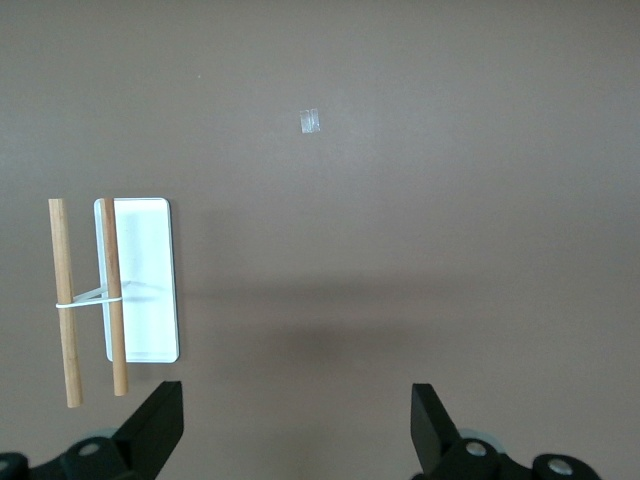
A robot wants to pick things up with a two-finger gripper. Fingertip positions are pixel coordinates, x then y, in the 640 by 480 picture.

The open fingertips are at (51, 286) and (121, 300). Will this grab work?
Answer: Yes

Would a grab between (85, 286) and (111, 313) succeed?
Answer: No

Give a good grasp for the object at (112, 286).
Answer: [[92, 286], [95, 310]]

